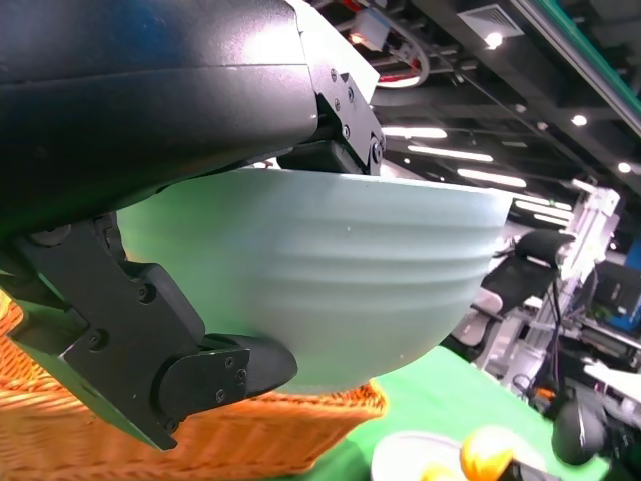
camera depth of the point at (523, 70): 417.8 cm
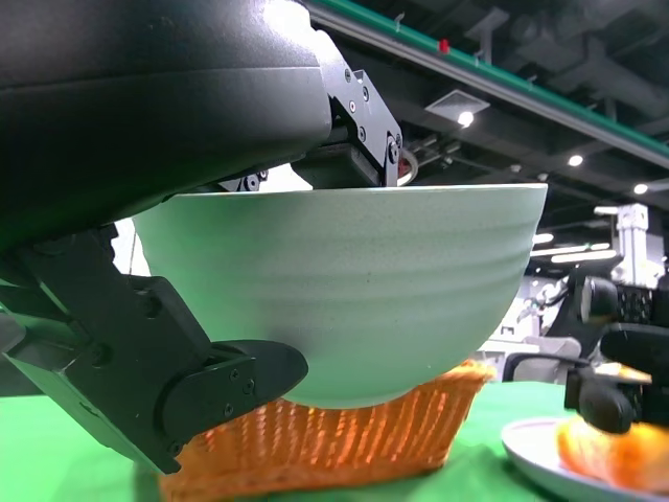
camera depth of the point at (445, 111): 430.2 cm
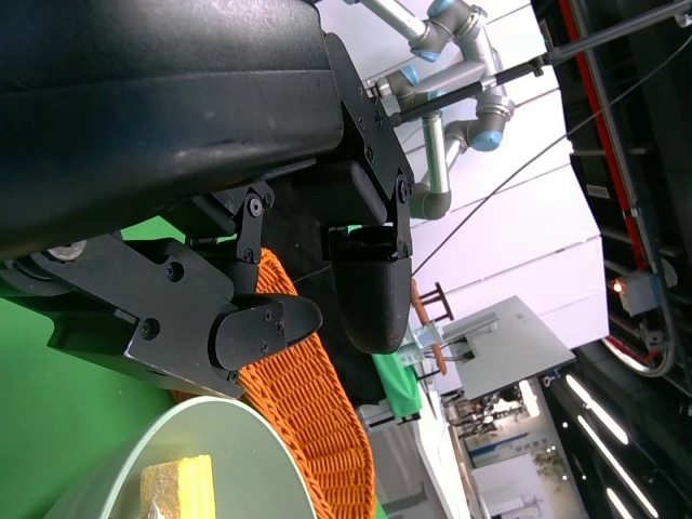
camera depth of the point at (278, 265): 51.9 cm
